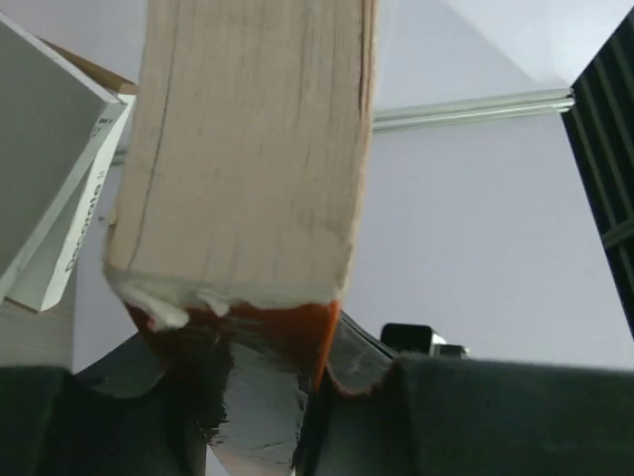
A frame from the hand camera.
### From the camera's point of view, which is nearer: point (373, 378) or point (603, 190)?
point (373, 378)

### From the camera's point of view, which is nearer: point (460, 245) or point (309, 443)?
point (309, 443)

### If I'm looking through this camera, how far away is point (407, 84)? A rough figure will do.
about 835 mm

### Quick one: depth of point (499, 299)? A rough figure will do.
about 829 mm

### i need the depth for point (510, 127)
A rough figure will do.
about 915 mm

